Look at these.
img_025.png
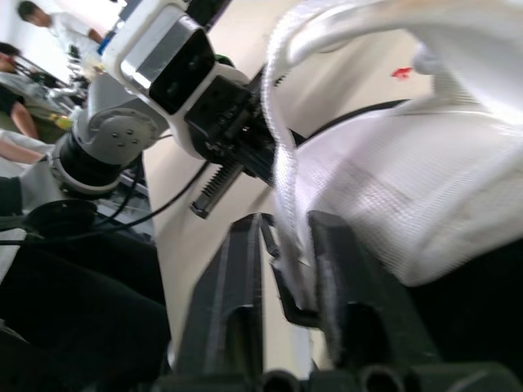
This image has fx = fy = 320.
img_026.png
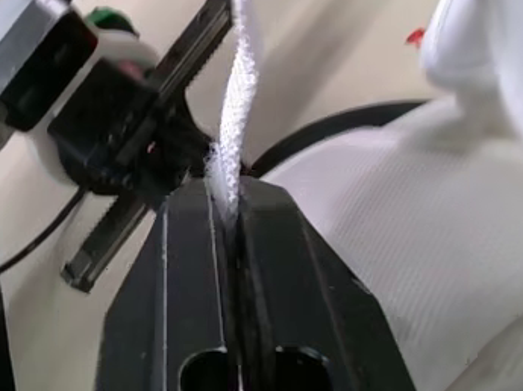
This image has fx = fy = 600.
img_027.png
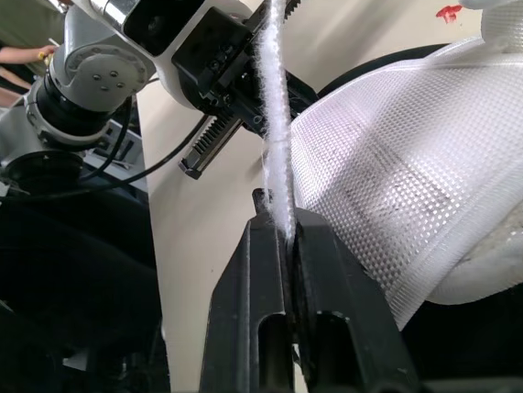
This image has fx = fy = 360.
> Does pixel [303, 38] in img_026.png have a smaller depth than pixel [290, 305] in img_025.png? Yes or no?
no
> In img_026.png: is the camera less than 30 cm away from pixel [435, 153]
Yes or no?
yes
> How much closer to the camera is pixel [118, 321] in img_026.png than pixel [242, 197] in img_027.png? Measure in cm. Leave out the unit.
16.8
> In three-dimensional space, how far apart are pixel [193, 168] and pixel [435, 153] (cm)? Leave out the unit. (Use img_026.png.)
8.6
